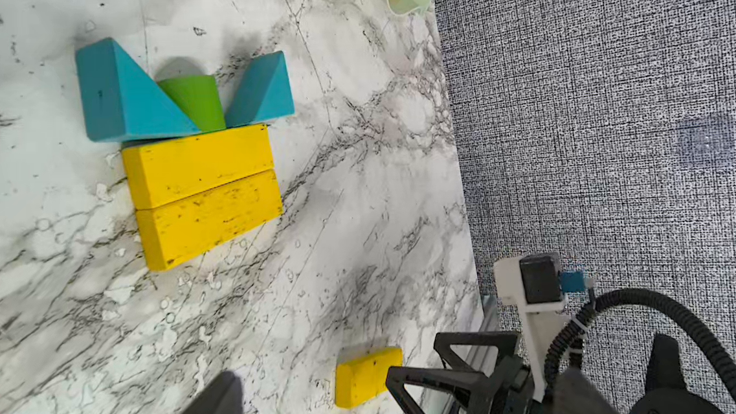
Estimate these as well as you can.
**Question:** If you were aiming the camera, would you swing it left or right to put the green stub at x=194, y=92 dead centre?
**Answer:** left

**Question:** In pixel coordinates where y counts downward from the top row, which of the green stub at x=194, y=92 or the yellow bar at x=207, y=219 has the smaller y value?
**Answer:** the green stub

**Question:** To move the green stub at x=194, y=92 to the centre of the picture, should it be slid left or right?
**Answer:** right

**Question:** If the gripper ignored the item closer to the image's bottom edge, which of the green stub at x=194, y=92 or the yellow bar at x=207, y=219 would it pick?
**Answer:** the green stub

